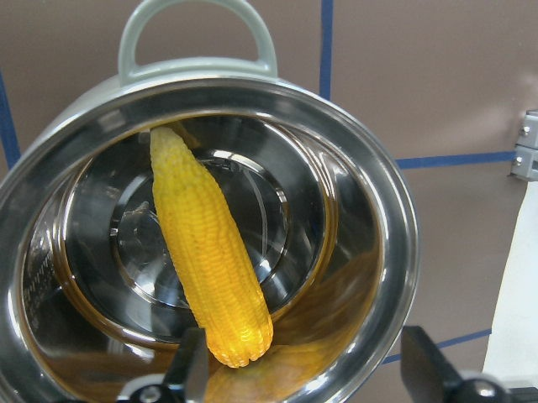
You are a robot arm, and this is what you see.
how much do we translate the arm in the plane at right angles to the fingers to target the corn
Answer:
5.5 cm left, 2.7 cm up
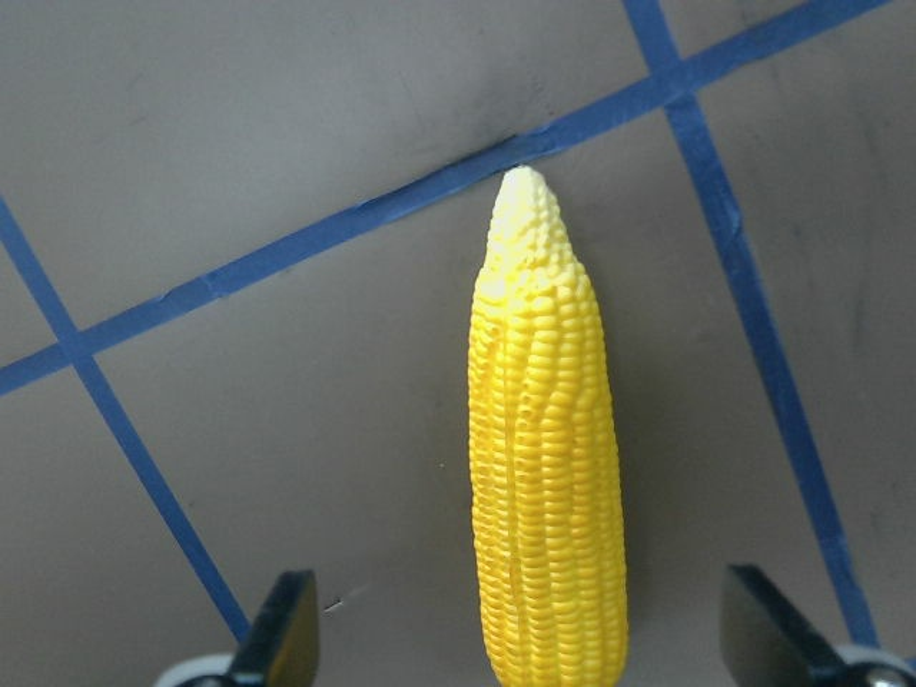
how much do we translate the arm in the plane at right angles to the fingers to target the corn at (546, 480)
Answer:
1.3 cm right, 1.2 cm up
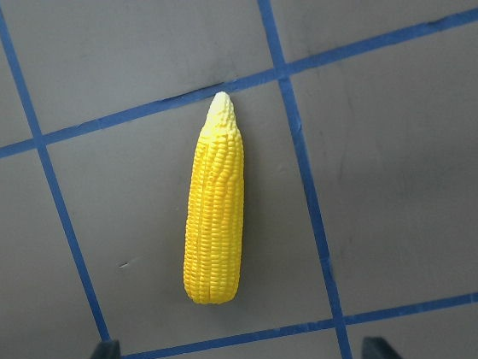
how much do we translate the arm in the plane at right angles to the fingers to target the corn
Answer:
0.6 cm left, 4.4 cm up
